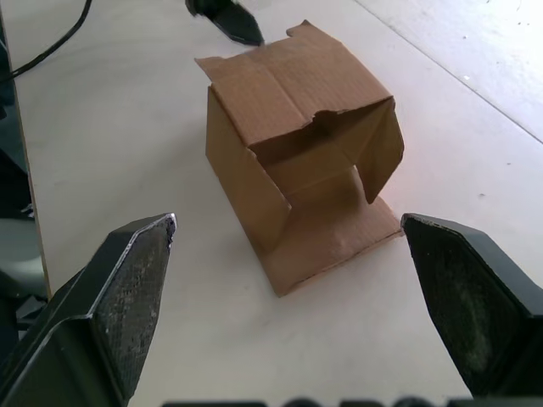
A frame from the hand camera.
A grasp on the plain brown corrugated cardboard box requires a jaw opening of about 119 millimetres.
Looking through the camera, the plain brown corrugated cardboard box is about 248 millimetres away.
